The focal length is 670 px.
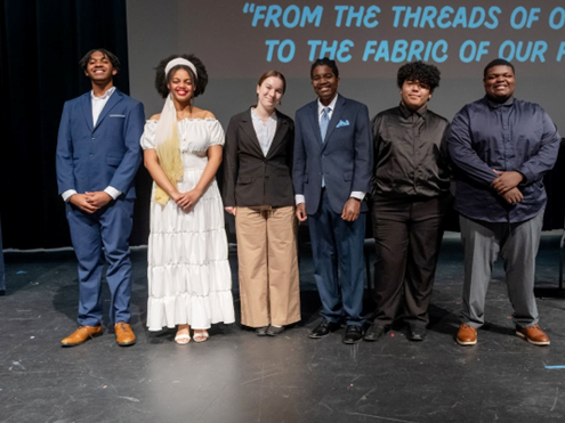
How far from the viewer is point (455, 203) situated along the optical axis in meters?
3.42

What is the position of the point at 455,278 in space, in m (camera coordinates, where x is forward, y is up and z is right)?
(4.96, -0.51, 1.31)

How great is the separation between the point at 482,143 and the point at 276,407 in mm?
1648

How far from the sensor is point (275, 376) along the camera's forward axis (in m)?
3.06

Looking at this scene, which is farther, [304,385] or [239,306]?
[239,306]

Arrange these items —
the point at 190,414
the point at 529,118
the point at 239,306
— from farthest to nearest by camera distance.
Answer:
the point at 239,306, the point at 529,118, the point at 190,414

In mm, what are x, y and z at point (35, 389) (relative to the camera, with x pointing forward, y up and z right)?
(3009, -781, -1079)

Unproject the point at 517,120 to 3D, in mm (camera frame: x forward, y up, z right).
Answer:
(3273, 458, 1179)

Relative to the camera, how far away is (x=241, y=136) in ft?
11.6

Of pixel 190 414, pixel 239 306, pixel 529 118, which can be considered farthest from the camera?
pixel 239 306

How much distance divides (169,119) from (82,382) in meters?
1.35

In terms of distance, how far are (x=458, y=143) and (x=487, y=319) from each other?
45.4 inches

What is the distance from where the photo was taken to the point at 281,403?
2763 mm

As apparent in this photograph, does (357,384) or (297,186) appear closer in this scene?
(357,384)

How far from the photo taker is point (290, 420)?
2593mm

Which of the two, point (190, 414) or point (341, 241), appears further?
point (341, 241)

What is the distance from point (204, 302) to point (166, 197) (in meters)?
0.59

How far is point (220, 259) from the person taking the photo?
359 cm

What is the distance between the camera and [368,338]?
349 cm

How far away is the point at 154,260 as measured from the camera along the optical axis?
139 inches

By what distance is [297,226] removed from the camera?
12.1 ft

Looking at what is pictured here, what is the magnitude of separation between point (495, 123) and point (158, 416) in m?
2.09

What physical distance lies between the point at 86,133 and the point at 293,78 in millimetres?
2080
